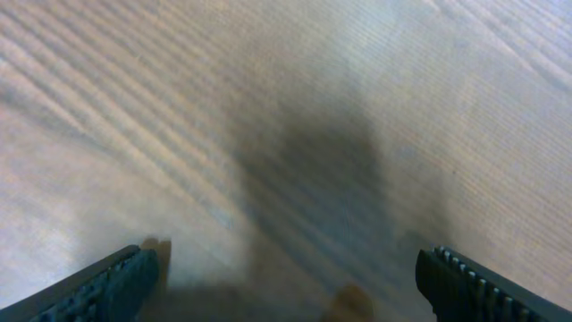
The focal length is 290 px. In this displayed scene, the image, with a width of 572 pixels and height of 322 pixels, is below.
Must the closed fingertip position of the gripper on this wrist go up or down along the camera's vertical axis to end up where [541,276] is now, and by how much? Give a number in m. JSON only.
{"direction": "down", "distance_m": 0.019}

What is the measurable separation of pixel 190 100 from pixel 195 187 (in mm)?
39

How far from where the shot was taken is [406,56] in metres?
0.16

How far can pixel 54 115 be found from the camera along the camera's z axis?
0.364 ft

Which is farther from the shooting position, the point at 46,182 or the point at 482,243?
the point at 482,243

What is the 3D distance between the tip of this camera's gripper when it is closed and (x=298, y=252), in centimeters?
1.8

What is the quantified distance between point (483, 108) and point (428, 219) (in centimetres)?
7.9

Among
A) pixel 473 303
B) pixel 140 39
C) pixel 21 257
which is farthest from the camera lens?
pixel 140 39

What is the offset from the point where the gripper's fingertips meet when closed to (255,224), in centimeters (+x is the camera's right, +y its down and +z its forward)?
(-1.2, -0.9, 1.8)

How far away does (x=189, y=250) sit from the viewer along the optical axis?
10.5 cm

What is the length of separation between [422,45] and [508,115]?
63 millimetres

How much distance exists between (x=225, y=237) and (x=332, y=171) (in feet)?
0.17

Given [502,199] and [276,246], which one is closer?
[276,246]

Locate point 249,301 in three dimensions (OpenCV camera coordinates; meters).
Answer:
(-0.014, 0.050, 0.103)

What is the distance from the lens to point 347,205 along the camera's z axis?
0.12 m

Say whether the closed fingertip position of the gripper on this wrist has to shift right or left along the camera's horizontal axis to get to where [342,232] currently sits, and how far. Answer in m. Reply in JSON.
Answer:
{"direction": "right", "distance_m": 0.023}

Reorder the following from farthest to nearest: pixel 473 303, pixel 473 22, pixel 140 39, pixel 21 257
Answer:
pixel 473 22 → pixel 140 39 → pixel 21 257 → pixel 473 303

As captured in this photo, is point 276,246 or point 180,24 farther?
point 180,24

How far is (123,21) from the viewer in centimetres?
13.2

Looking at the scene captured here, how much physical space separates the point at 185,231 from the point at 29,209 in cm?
5.2

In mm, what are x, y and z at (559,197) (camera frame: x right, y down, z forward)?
(142, 19, 150)

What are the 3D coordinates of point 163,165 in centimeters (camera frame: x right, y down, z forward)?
(-4.9, 0.2, 11.3)

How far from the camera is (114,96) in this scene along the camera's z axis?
0.12 m

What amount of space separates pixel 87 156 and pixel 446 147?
0.16 m

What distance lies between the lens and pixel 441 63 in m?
0.17

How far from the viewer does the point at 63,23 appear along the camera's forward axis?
0.12 metres

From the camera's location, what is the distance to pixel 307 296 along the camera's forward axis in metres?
0.11
